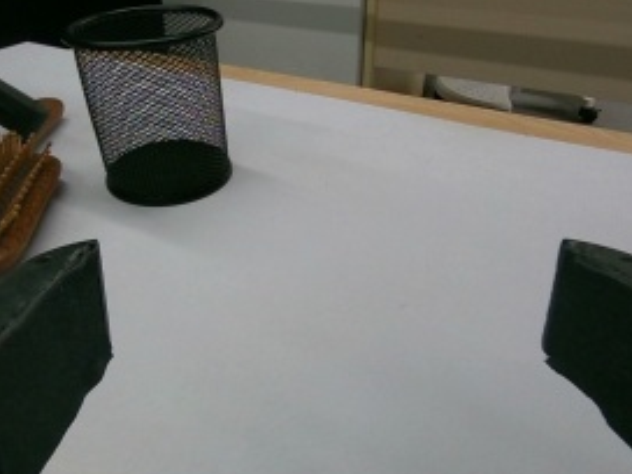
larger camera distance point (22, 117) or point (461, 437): point (22, 117)
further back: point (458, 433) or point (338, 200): point (338, 200)
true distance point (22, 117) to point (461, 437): 325 millimeters
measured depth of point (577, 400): 191 millimeters
